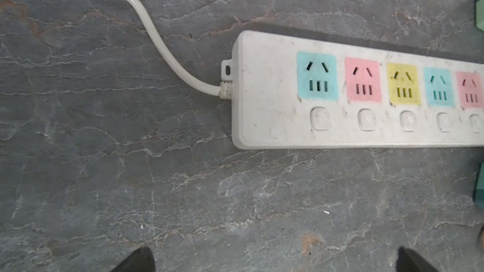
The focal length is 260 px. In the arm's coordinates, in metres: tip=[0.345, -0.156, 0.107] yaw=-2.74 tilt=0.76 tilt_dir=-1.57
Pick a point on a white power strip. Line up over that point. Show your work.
White power strip: at (318, 93)
Spot straight below the gripper: (226, 213)
Gap right in the picture ≈ 0.060 m
Gap up in the picture ≈ 0.081 m
Picture right, in the arm's axes = (cos(yaw), sin(yaw)) = (cos(-2.74), sin(-2.74)) = (-0.920, -0.391)
Picture up, in the arm's axes = (-sin(yaw), cos(yaw)) = (0.391, -0.920)
Move = gap right × picture right + gap up × picture up = 0.060 × (-0.920, -0.391) + 0.081 × (0.391, -0.920) = (-0.024, -0.098) m
New position = tip + move = (0.345, -0.156) + (-0.024, -0.098) = (0.321, -0.254) m
Length of the move = √((-0.024)² + (-0.098)²) = 0.101 m
Lined up already (within 0.02 m)? 0.101 ≥ 0.02, so no
